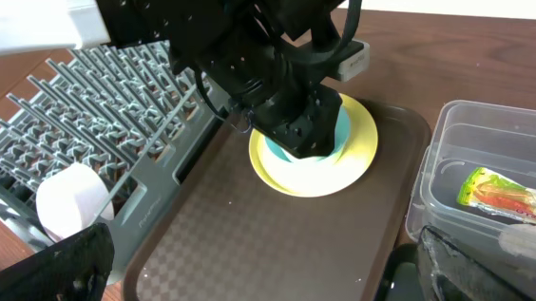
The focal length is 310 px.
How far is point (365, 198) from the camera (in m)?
0.393
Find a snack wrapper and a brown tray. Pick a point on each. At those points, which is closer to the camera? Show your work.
Snack wrapper: at (492, 193), depth ≈ 33.4 cm
Brown tray: at (261, 250), depth ≈ 39.3 cm
Compare the depths: 33.4 < 39.3
Closer to the camera: snack wrapper
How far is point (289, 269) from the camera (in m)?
0.370
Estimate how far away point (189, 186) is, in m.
0.473
